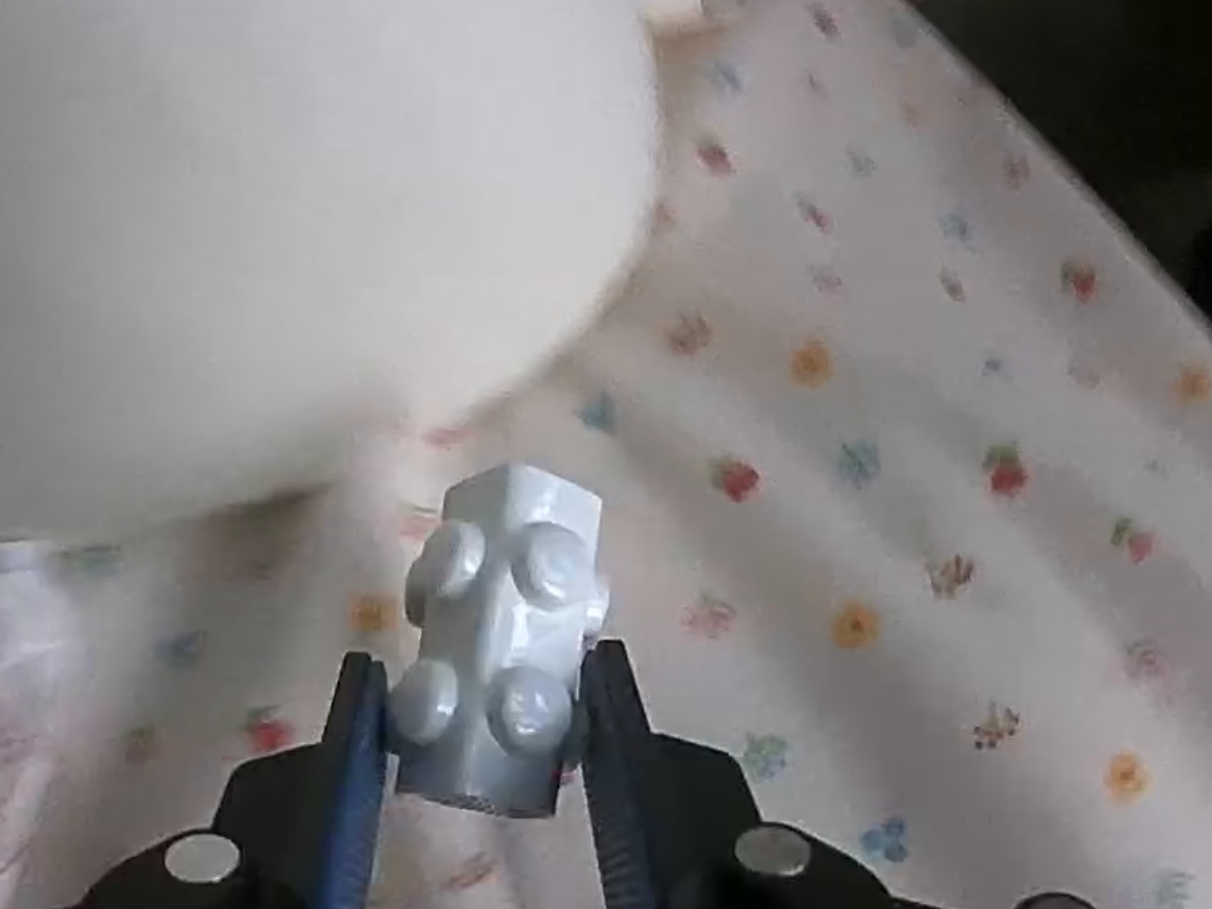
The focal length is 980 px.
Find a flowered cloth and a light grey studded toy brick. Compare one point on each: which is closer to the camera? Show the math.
Flowered cloth: at (952, 607), depth: about 13.6 cm
Light grey studded toy brick: at (501, 662), depth: about 10.8 cm
Depths: 10.8 < 13.6
Answer: light grey studded toy brick
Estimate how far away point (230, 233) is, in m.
0.120
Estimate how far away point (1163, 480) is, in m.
0.137
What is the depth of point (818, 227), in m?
0.178
